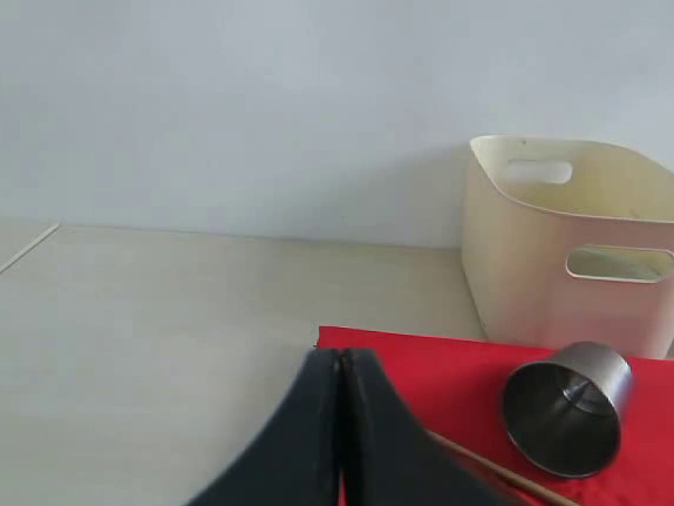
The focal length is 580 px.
Looking at a transparency of this image from its reverse side, is the tall cream plastic bin @ [587, 244] to the left or right?
left
Of the two sideways gaps around the red cloth @ [655, 491], is the gap to the left border the smaller one?
no
